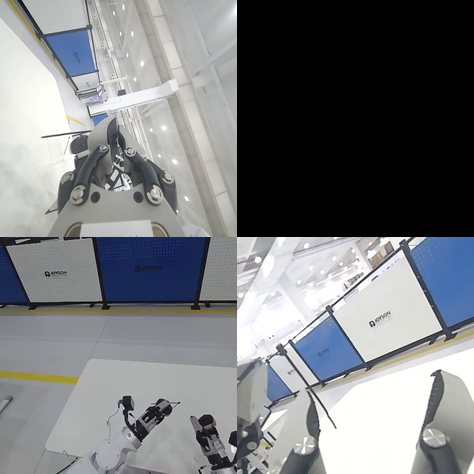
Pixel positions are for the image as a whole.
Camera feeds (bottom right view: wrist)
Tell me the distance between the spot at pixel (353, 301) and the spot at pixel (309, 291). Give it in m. About 4.87 meters.
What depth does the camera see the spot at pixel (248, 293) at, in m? About 7.01 meters.
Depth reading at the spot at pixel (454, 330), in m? About 2.43 meters.
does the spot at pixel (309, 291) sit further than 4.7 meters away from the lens Yes.
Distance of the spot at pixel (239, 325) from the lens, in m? About 6.88 meters.
